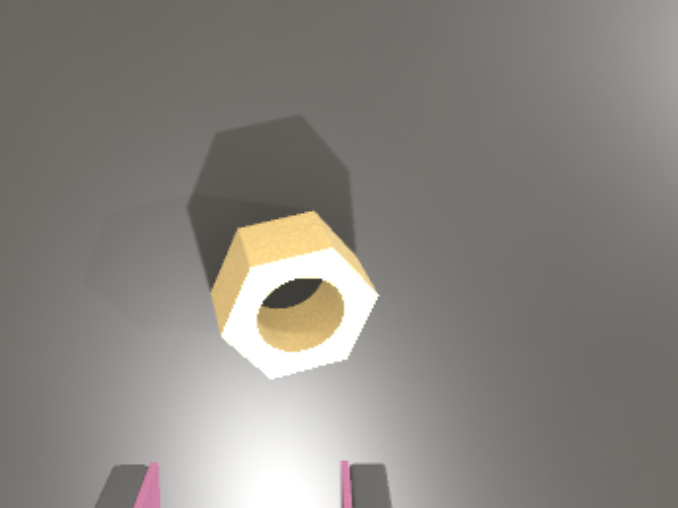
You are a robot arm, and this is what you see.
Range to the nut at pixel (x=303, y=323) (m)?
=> 0.227 m
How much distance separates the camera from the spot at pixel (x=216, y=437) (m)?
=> 0.253 m
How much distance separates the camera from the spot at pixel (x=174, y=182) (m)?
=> 0.201 m
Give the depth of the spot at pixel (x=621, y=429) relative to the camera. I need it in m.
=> 0.312 m
